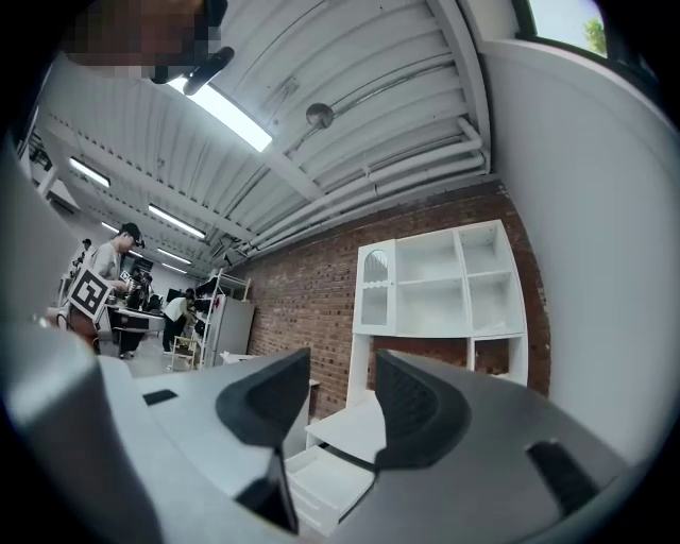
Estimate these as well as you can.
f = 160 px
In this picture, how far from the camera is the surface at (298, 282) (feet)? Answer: 7
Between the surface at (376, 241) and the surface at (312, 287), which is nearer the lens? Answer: surface at (376, 241)
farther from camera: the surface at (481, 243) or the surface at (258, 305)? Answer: surface at (258, 305)
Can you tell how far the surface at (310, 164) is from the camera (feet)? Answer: 5
